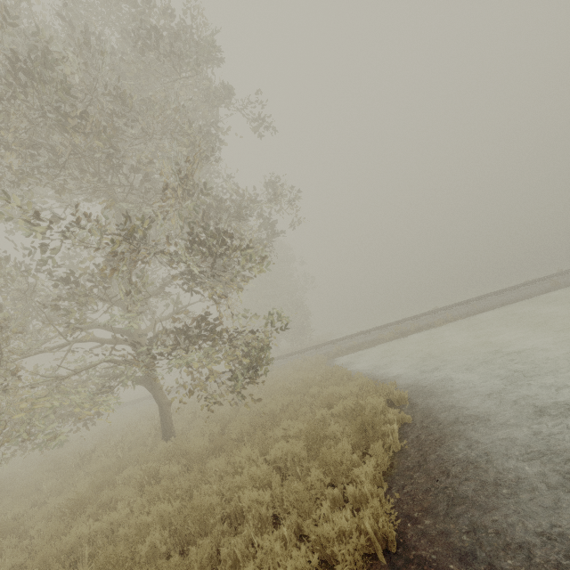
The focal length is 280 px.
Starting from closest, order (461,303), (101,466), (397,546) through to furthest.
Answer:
(397,546), (101,466), (461,303)

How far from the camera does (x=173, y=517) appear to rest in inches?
186

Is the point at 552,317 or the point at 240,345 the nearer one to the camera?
the point at 240,345

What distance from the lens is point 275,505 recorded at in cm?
429

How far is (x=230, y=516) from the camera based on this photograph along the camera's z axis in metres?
4.68

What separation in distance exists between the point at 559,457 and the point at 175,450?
781cm

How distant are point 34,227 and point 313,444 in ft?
21.8

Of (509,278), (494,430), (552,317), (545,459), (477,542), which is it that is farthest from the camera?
(509,278)

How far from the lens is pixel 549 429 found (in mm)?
4863

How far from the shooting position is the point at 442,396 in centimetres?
759

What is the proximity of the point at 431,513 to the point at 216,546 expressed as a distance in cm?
301

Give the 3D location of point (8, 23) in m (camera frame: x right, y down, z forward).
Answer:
(-5.16, -4.88, 5.32)

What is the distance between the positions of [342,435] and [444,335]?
14901 millimetres

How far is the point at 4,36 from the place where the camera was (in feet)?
18.9

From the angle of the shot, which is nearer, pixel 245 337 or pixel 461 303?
pixel 245 337

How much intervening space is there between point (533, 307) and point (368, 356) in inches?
514

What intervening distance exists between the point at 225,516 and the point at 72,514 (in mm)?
3841

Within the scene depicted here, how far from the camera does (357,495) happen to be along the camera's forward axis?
4.25 meters

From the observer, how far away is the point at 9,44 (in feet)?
18.5

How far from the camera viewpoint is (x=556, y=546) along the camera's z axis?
289 cm

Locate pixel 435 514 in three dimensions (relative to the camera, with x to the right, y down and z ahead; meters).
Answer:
(1.96, 2.98, 3.71)

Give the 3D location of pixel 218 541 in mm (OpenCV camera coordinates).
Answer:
(-985, 3814, 4230)

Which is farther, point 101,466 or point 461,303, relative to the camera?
point 461,303
